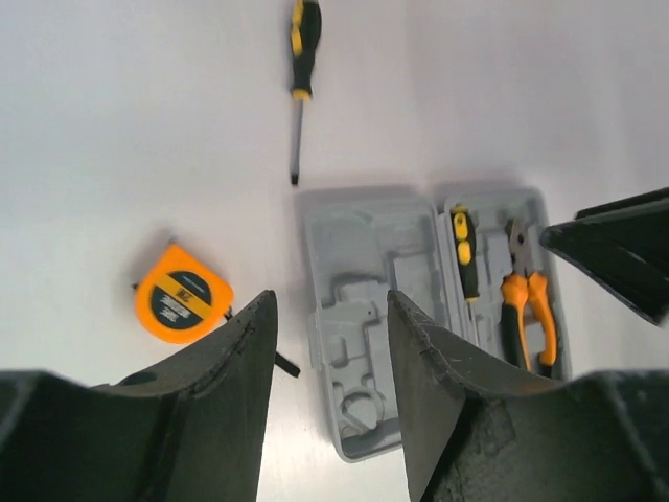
compared to the screwdriver at (305, 28), the tape measure at (182, 298) is more to the left in this shot.
Which way the orange-handled pliers at (526, 284) moves to reach the tape measure at (182, 298), left or right in the image: left.
